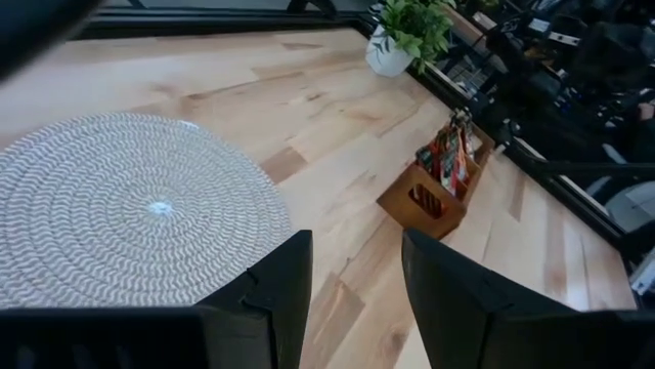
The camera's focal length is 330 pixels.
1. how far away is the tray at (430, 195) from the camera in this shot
341 mm
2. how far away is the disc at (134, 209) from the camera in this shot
222 mm
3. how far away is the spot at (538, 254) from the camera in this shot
482 mm
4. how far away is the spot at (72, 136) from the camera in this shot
233 mm
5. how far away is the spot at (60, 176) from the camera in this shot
212 mm
